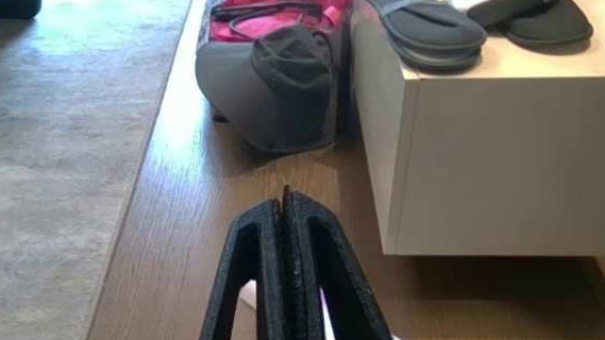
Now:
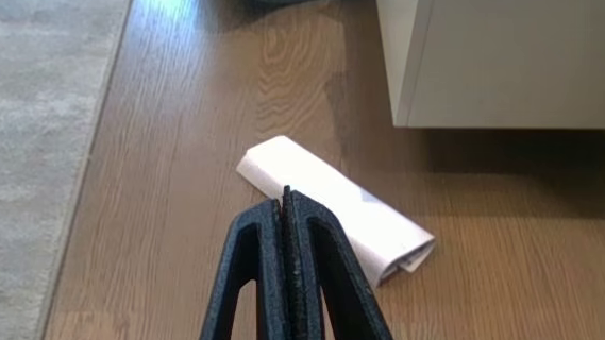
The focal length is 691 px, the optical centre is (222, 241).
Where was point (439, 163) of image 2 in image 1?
[428, 290]
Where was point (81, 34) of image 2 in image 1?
[99, 178]
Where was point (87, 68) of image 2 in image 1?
[104, 207]
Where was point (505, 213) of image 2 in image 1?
[492, 335]
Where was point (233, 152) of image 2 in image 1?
hidden
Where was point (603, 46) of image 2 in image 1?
[564, 181]
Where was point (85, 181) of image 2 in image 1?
[99, 305]
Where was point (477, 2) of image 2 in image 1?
[450, 144]
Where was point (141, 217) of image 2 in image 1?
[151, 338]
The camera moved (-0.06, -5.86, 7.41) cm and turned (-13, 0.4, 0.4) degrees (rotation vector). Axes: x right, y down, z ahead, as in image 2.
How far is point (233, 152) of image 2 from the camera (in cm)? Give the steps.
Same point in image 1: hidden, so can't triangulate
Depth ≈ 110.6 cm
